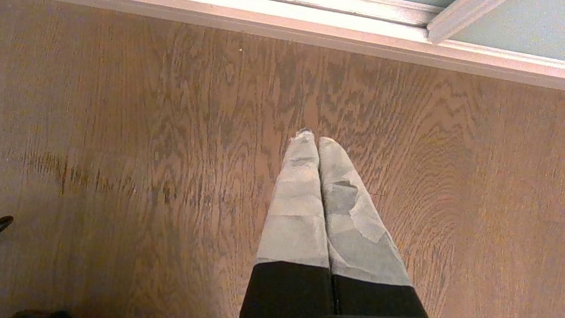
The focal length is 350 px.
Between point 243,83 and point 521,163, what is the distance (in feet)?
1.713

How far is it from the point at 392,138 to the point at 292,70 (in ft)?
0.700

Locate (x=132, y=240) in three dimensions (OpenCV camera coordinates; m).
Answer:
(-0.259, 0.140, 0.600)

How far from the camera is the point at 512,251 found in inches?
25.07

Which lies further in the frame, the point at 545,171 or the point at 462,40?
the point at 545,171

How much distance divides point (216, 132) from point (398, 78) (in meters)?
0.334

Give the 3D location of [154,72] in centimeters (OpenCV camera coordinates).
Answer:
(-21.7, -14.5, 59.3)

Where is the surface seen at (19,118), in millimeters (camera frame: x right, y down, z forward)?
(-440, -67, 583)

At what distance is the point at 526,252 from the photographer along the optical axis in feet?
2.093

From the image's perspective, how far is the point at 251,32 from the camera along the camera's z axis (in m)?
0.591

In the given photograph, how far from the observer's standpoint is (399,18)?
0.532m

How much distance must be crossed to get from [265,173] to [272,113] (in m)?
0.104

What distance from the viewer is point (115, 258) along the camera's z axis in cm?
60.0

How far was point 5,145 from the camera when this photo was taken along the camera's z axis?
583 mm

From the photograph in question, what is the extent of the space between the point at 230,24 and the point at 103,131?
0.279 metres

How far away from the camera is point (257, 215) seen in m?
0.613

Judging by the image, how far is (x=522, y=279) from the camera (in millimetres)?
638

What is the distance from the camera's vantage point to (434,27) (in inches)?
20.20

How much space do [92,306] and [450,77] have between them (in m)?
0.748
